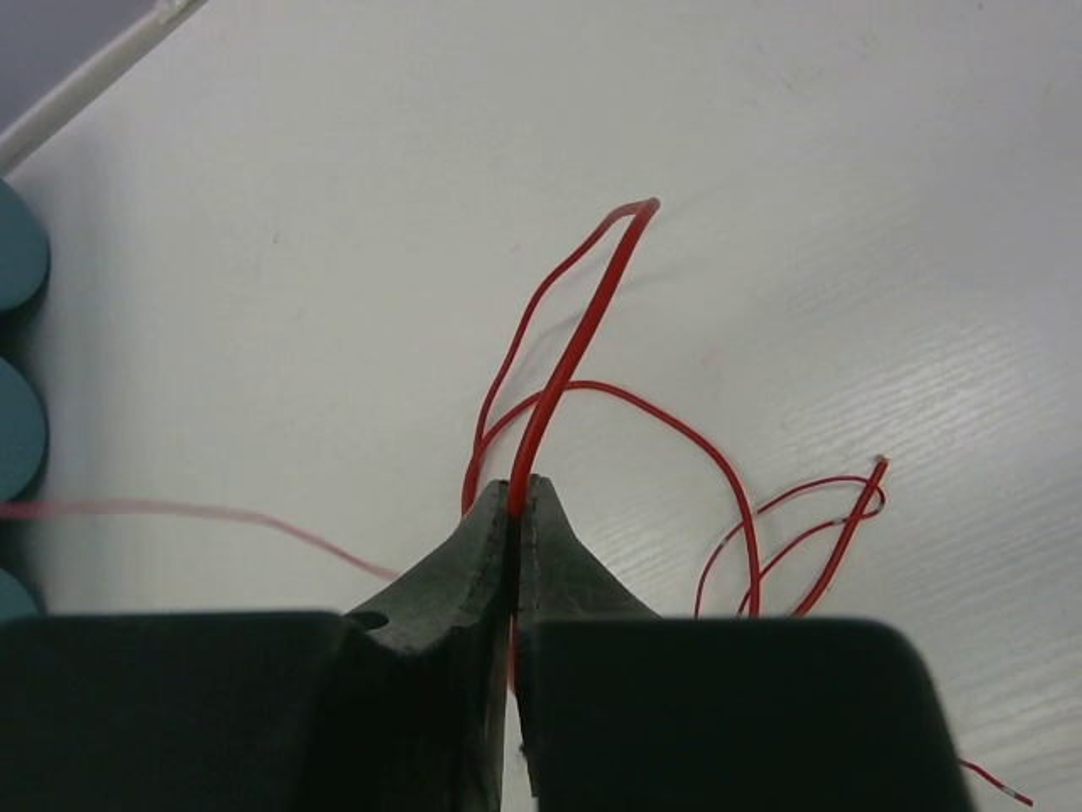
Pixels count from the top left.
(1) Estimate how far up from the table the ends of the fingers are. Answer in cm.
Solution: The tips are 11.3cm up.
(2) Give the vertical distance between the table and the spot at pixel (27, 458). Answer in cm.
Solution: It's 1.5cm up.
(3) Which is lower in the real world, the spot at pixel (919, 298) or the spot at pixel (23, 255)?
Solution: The spot at pixel (919, 298) is lower.
